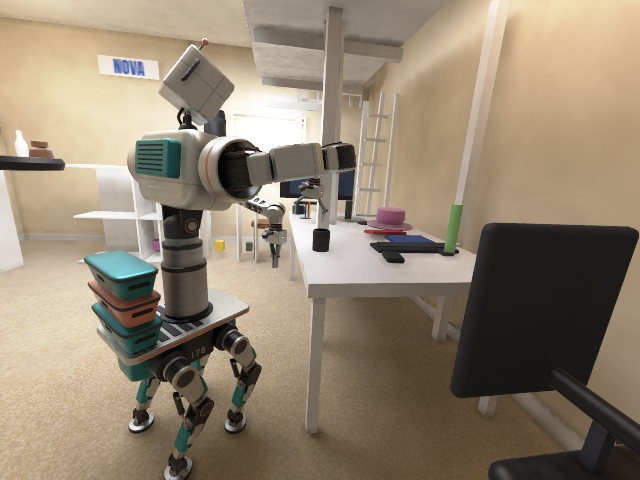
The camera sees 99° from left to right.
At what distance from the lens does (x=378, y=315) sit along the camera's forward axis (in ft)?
7.53

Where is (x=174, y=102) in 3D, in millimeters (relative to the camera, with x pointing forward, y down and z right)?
(964, -487, -515)

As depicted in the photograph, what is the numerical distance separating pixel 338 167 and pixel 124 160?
402.9 centimetres

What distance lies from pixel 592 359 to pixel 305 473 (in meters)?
1.06

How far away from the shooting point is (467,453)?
1180mm

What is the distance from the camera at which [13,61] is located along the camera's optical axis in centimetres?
331.0

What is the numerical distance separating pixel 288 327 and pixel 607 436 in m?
1.72

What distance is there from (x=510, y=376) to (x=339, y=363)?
107.2 cm

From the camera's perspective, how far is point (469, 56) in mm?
1917

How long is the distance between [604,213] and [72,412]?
249.1 cm

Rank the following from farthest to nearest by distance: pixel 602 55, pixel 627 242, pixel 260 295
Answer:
pixel 260 295
pixel 602 55
pixel 627 242

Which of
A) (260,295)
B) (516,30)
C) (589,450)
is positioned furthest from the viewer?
(260,295)

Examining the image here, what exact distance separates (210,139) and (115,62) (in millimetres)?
3878

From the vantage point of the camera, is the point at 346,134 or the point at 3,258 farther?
the point at 346,134

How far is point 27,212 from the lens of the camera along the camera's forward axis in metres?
3.73

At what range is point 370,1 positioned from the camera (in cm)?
130.4

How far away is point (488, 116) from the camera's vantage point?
1.74m

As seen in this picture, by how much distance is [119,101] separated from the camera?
357.3 cm

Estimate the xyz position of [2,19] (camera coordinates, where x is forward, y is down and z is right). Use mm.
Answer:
(3200, -2591, -3731)

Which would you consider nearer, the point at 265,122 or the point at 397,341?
the point at 397,341

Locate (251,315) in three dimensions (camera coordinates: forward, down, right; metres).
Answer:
(2.183, 0.605, -0.549)

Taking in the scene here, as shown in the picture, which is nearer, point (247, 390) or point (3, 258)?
point (247, 390)

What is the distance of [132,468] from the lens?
1050 mm
